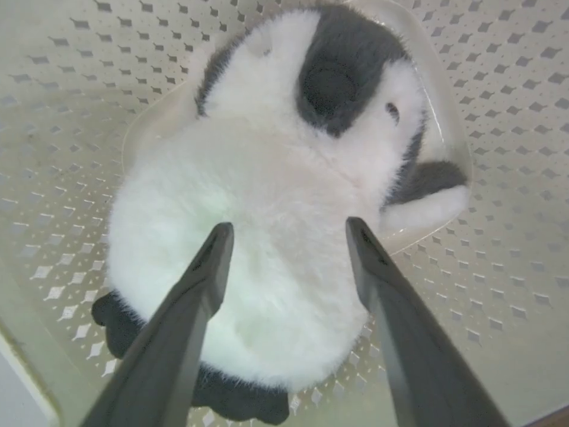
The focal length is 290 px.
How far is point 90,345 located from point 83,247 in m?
0.054

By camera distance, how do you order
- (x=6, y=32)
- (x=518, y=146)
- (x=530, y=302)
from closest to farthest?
(x=6, y=32), (x=530, y=302), (x=518, y=146)

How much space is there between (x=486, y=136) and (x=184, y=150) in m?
0.201

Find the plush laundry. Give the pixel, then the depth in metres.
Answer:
[267, 178], 0.127 metres

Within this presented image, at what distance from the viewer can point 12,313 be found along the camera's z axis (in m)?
0.128

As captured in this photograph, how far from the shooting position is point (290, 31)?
134mm

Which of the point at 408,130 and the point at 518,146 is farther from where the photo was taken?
the point at 518,146

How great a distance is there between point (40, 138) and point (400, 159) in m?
0.193

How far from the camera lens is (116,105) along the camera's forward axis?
19.5cm

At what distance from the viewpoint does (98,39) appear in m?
0.147

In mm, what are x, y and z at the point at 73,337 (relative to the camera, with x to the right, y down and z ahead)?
(-106, 62, 144)

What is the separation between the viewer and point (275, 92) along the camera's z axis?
13.4 centimetres

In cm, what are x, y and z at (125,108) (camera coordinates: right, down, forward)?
(-11.3, -7.4, 20.2)

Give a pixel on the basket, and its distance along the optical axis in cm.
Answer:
(533, 178), 17.1 cm

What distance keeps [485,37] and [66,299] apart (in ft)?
0.932

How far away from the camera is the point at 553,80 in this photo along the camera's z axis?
142 mm

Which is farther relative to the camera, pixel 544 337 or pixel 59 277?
pixel 59 277

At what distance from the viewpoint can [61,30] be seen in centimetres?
12.8

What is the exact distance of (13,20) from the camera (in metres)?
0.110
